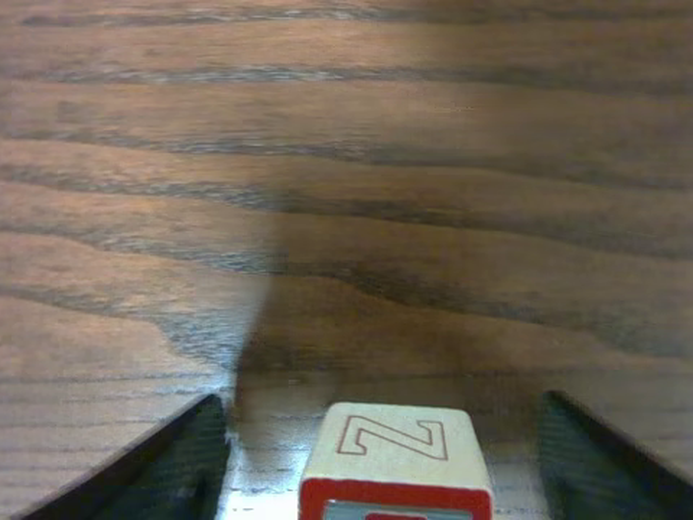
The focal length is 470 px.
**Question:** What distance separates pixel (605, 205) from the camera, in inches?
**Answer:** 3.6 inches

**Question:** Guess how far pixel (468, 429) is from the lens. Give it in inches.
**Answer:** 3.4 inches

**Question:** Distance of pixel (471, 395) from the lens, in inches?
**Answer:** 3.9 inches

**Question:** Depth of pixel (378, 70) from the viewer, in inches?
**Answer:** 3.8 inches

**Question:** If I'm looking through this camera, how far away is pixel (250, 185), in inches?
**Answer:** 4.0 inches

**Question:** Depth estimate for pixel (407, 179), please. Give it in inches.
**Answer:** 3.8 inches

